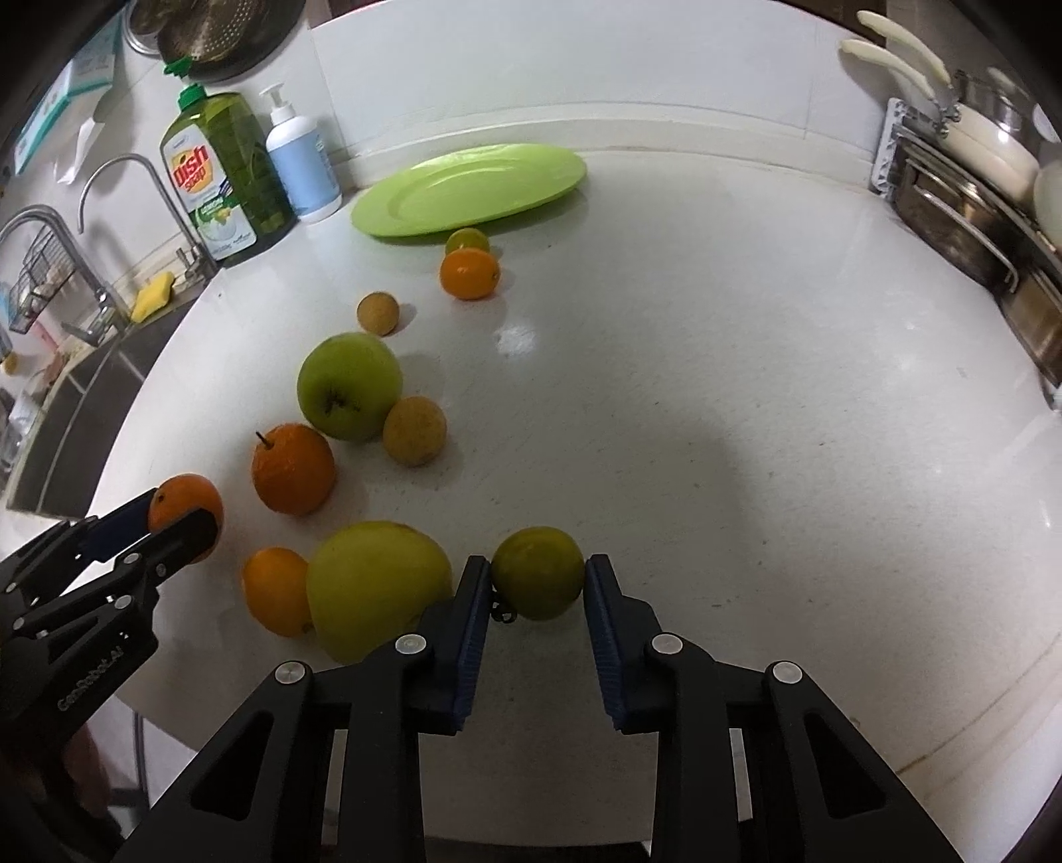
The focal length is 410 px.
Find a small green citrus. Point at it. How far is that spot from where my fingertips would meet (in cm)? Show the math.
Where the fingertips would meet: at (539, 569), depth ≈ 12.9 cm
Small green citrus: at (538, 573), depth ≈ 11.1 cm
Ahead = object depth − fingertip depth = 11.1 − 12.9 = -1.8 cm
Right of the fingertips ≈ 0.0 cm
Down from the fingertips ≈ -0.4 cm
Total distance = √(ahead² + right² + down²) = √((-1.8)² + 0.0² + (-0.4)²) = 1.8 cm
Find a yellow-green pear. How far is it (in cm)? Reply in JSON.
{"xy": [379, 588], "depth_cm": 10.6}
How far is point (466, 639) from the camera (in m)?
0.083
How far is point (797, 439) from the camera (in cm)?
16.2
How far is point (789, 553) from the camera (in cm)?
13.6
